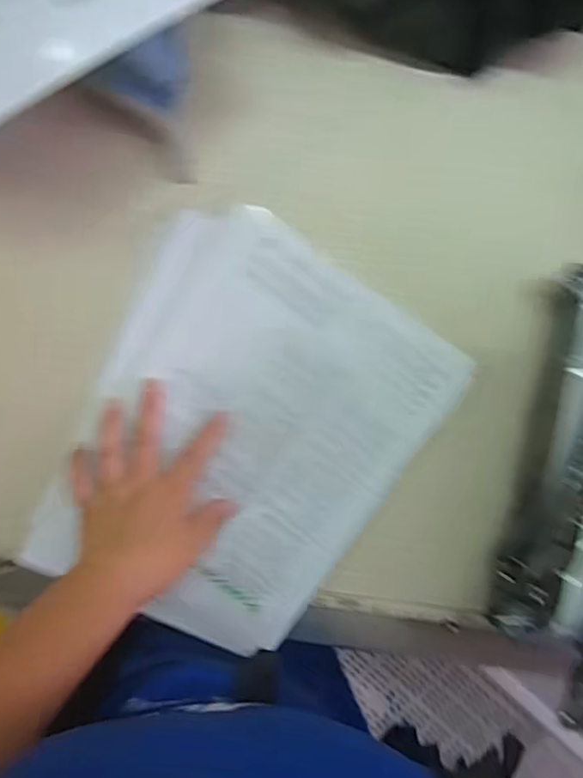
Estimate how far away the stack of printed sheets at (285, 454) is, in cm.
48.3
